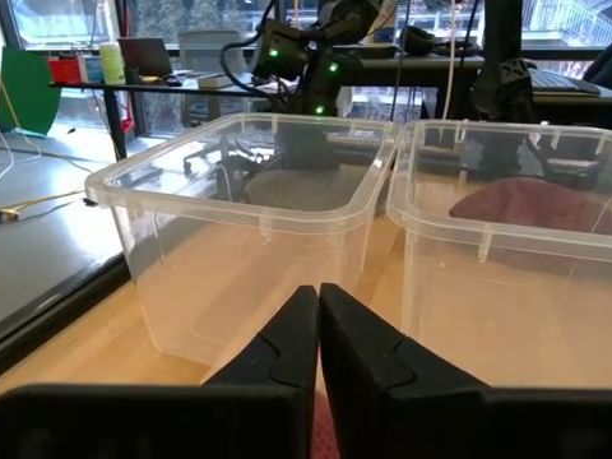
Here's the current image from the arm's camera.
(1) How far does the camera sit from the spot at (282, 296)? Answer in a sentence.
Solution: It's 0.27 m away.
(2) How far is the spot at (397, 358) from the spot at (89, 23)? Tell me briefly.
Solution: About 4.35 m.
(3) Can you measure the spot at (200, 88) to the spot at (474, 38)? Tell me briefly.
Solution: Approximately 1.33 m.
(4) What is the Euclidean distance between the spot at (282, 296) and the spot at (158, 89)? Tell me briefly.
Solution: Roughly 2.08 m.
